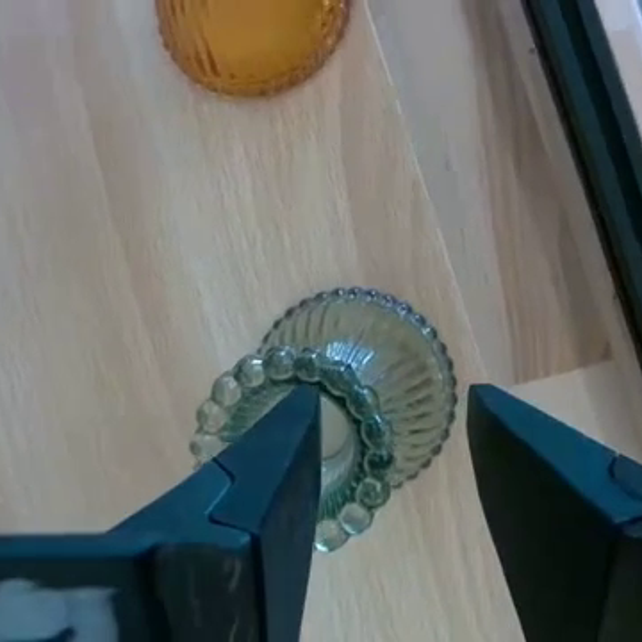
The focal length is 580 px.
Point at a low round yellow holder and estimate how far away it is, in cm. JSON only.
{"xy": [250, 45], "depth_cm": 18.9}
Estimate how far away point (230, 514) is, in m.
0.062
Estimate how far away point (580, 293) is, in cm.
22.8
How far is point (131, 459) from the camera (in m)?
0.207
